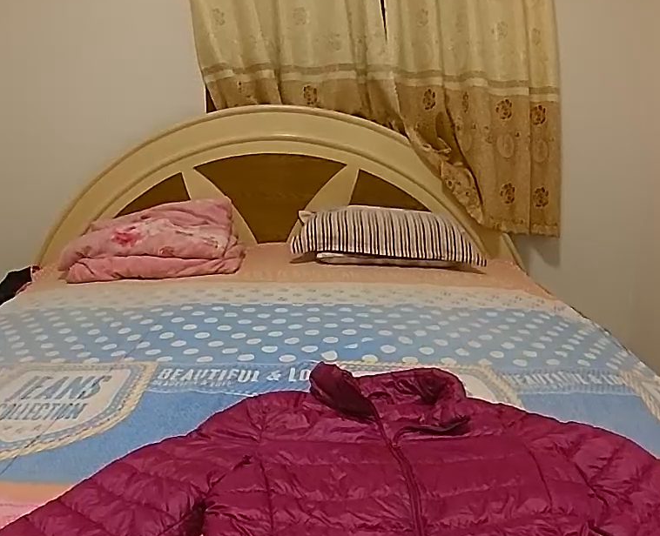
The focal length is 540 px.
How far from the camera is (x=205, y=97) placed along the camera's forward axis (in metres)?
1.961

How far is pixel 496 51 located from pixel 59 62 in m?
1.685

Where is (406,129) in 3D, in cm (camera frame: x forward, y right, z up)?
(196.3, 29.0, 52.6)

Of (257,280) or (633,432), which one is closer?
(633,432)

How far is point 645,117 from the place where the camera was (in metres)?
1.923

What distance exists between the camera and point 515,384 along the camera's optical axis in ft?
2.825

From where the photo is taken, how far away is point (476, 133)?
1.943 meters

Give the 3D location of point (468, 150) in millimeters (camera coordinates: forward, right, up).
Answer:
(1977, 529, 459)

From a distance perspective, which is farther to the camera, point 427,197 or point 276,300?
point 427,197

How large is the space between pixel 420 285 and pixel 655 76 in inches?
56.90

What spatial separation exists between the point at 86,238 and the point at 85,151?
56.9cm

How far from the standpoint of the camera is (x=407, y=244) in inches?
68.30

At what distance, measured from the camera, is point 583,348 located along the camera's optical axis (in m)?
1.062

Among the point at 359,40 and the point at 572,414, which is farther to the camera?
the point at 359,40

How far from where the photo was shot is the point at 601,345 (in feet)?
3.580

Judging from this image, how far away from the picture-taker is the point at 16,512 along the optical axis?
469 millimetres

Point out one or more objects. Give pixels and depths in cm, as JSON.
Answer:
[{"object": "curved headboard", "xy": [275, 143], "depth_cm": 195.6}, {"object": "striped pillow", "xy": [385, 233], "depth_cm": 175.0}, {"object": "folded pink blanket", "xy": [155, 239], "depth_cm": 159.3}]

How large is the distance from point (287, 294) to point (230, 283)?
201mm
